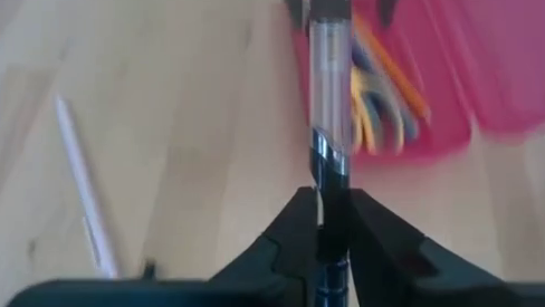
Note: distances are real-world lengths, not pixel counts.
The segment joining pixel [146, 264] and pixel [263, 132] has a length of 12.9 cm.
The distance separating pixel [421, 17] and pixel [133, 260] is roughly 34.6 cm.
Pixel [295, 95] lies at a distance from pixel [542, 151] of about 26.7 cm.
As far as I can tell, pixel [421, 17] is 36.4 cm from the camera.
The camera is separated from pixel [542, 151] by 35.9 cm.
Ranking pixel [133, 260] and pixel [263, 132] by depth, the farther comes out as pixel [263, 132].
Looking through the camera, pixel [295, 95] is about 31.8 cm away.
